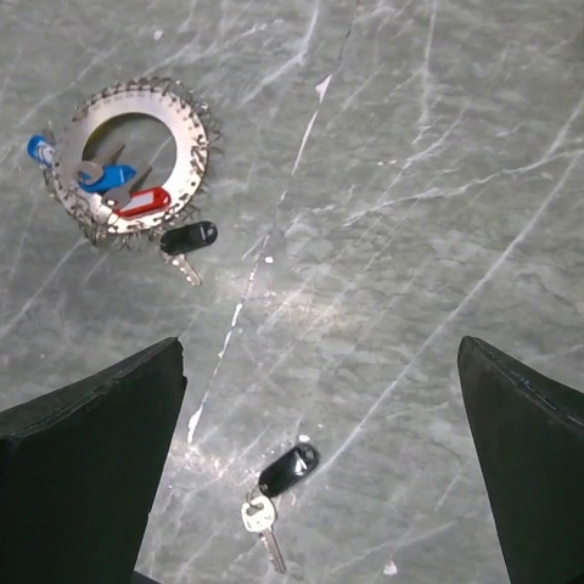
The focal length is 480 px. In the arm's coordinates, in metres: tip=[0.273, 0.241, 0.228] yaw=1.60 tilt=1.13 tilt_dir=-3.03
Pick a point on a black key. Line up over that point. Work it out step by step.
Black key: pixel (298, 462)
Spot straight below the gripper: (377, 384)
Error right in the picture ≈ -0.058 m
Error up in the picture ≈ -0.057 m
Picture right, in the arm's axes = (cos(yaw), sin(yaw)) = (cos(1.60), sin(1.60)) = (-0.029, 1.000)
Picture up, in the arm's axes = (-sin(yaw), cos(yaw)) = (-1.000, -0.029)
Move = error right * picture right + error up * picture up = -0.058 * (-0.029, 1.000) + (-0.057) * (-1.000, -0.029) = (0.059, -0.056) m
Target = tip + move = (0.273, 0.241) + (0.059, -0.056) = (0.332, 0.185) m
Length of the move = sqrt(0.059^2 + (-0.056)^2) = 0.081 m
Lined up before the move (within 0.02 m)? 0.081 >= 0.02, so no
